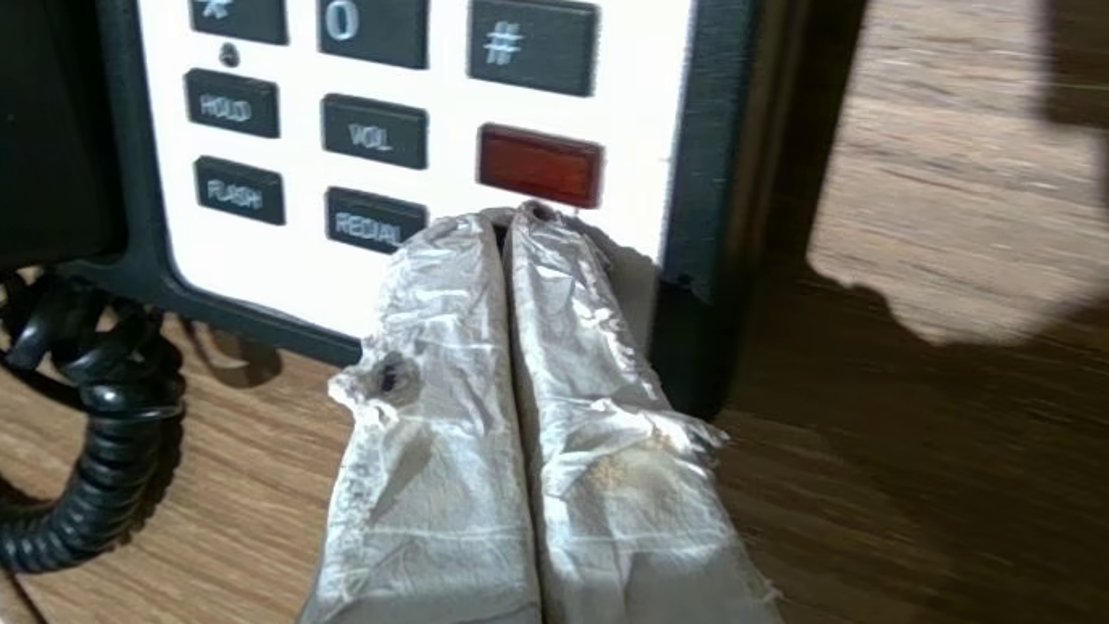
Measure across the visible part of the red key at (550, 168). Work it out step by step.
Real span ≈ 1.5 cm
Edge pixels: (479, 154), (601, 178)
Span in the image = √((601 - 479)² + (178 - 154)²) = 124 px
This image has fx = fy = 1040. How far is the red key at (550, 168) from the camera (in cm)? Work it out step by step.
Distance = focal length × real span / span in the image = 1040 × 1.5 / 124 = 12.6 cm
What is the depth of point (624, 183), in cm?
11.4
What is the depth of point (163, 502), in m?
0.224
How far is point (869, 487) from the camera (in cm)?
14.7
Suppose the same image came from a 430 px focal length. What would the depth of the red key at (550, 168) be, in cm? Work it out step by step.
Distance = focal length × real span / span in the image = 430 × 1.5 / 124 = 5.2 cm
